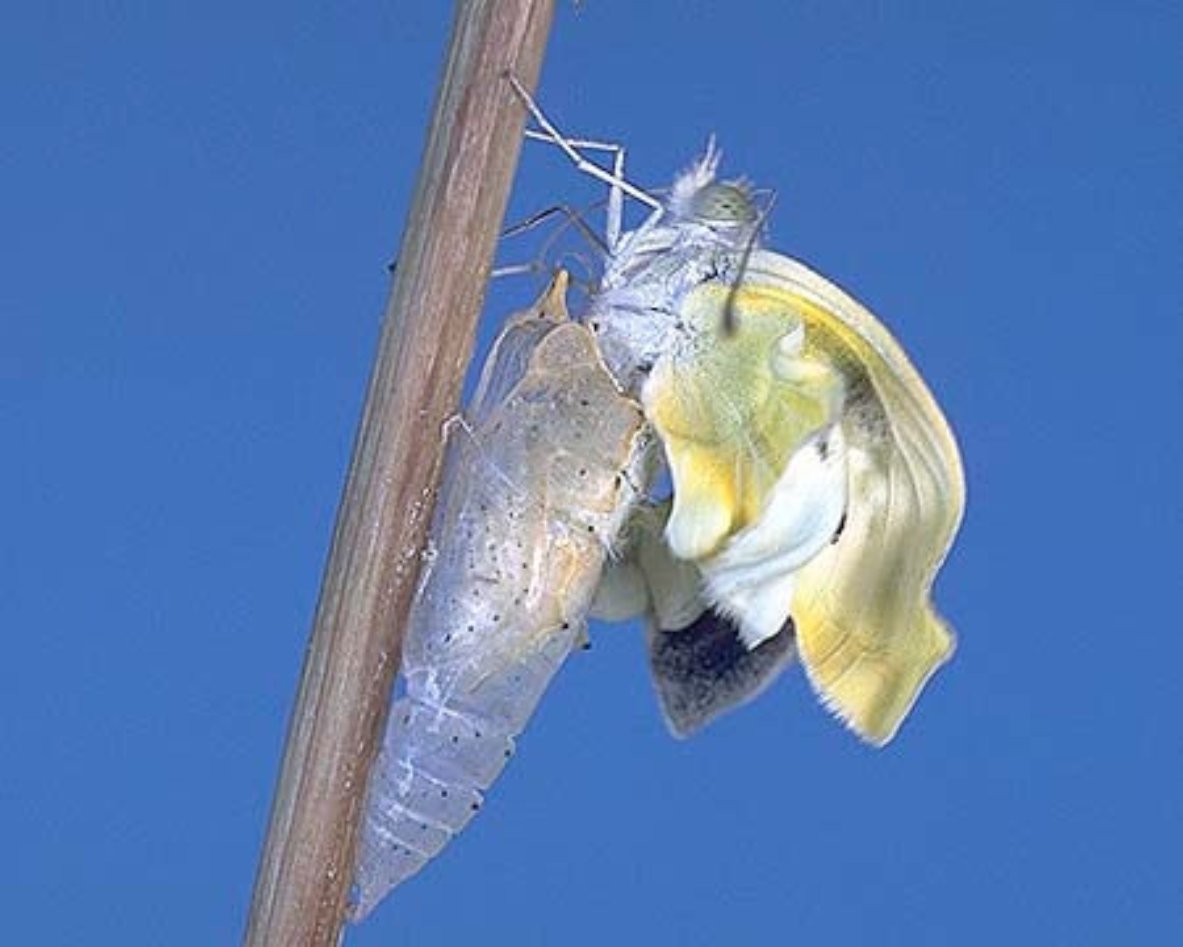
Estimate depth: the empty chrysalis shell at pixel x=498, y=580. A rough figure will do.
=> Measured from the camera, the empty chrysalis shell at pixel x=498, y=580 is 10 centimeters away.
